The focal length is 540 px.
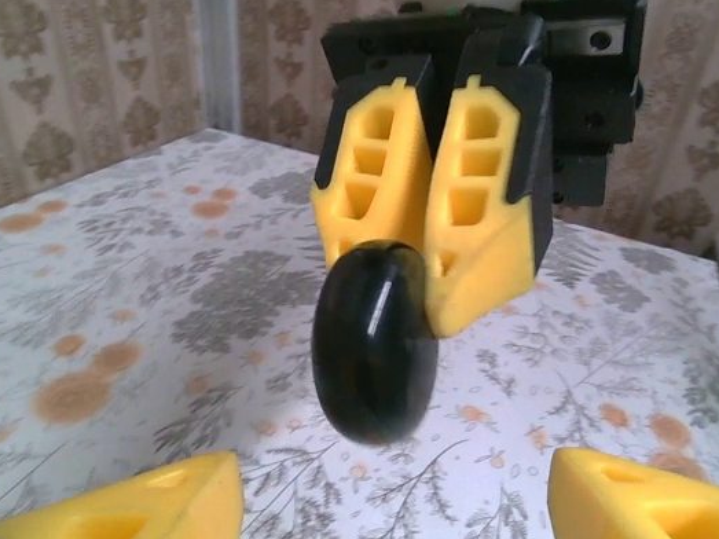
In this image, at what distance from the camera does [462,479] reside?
0.323 meters

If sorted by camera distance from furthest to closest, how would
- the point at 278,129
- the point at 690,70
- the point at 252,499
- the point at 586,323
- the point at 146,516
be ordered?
the point at 278,129, the point at 690,70, the point at 586,323, the point at 252,499, the point at 146,516

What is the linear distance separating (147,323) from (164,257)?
0.098 meters

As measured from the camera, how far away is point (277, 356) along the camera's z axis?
406mm

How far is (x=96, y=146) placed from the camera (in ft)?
2.280

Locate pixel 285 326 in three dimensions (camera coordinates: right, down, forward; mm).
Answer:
(-60, 46, 437)

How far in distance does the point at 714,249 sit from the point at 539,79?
0.620 meters

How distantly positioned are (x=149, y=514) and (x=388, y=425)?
5.6 cm

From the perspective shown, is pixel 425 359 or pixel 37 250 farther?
pixel 37 250

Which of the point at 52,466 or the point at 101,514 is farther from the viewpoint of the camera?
the point at 52,466

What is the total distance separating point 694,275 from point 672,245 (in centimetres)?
11.5

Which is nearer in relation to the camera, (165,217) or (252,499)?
(252,499)

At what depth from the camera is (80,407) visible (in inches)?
13.83

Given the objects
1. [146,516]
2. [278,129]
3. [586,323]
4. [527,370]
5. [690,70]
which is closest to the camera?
[146,516]

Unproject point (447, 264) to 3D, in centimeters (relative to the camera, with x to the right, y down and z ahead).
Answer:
(2.2, -0.1, 13.3)

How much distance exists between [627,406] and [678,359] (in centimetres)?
9.1

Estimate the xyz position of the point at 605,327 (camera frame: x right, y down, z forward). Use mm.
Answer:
(220, 52, 466)

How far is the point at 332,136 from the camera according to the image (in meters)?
0.157

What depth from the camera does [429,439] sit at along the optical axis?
348mm

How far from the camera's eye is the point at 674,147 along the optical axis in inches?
23.82

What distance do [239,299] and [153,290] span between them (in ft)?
0.243

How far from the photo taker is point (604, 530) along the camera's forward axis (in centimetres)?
6.7

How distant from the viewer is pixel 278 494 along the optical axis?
30.7 cm
